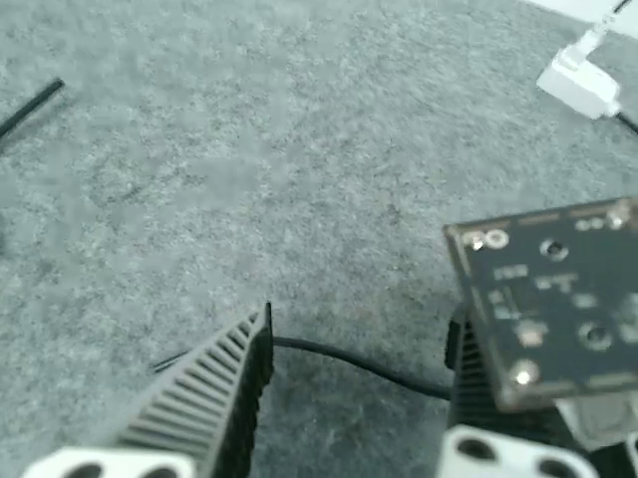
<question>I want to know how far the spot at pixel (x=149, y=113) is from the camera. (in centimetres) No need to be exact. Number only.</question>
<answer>23</answer>
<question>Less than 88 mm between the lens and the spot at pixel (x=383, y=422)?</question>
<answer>no</answer>
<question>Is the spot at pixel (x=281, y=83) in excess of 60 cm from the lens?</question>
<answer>no</answer>
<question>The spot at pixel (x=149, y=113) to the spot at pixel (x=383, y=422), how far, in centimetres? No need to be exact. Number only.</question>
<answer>19</answer>
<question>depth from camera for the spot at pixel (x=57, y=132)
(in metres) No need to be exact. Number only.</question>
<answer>0.21</answer>
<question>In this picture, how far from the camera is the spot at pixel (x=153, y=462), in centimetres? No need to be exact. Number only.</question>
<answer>7</answer>
